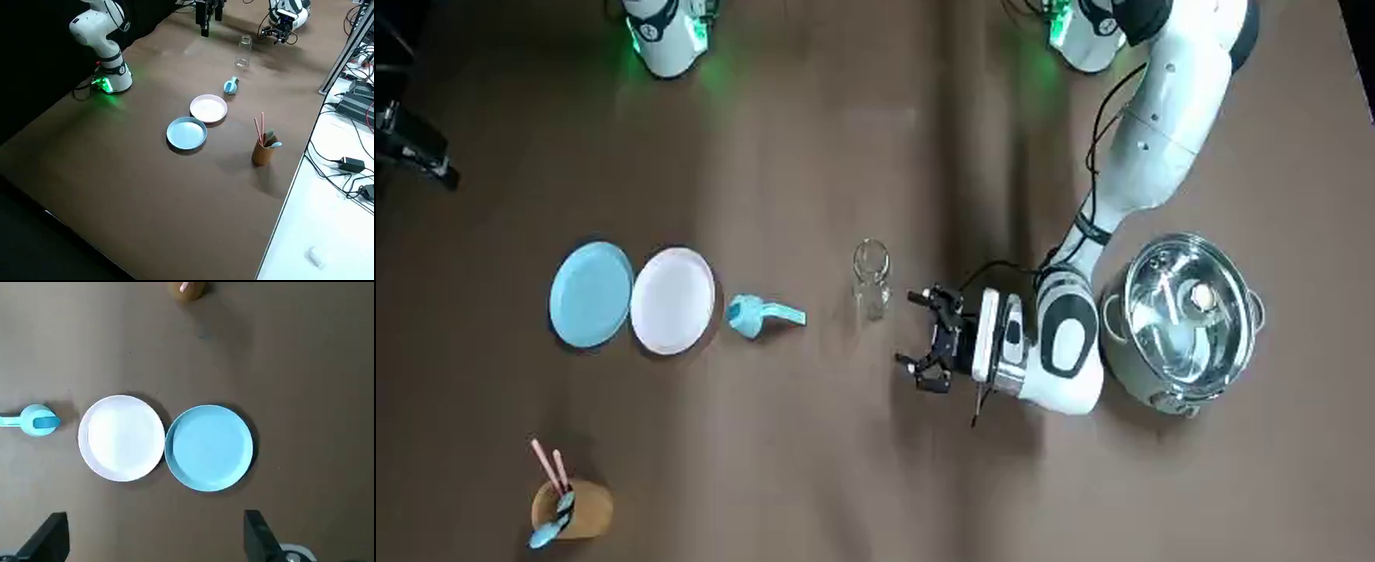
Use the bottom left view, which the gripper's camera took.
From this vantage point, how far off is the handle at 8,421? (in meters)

about 0.580 meters

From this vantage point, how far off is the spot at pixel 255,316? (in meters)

about 0.609 meters

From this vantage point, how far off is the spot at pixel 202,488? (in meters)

about 0.643 meters

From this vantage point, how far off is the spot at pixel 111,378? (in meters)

about 0.624 meters

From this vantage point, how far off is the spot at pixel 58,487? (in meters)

about 0.655 meters

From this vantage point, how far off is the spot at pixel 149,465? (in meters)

about 0.637 meters

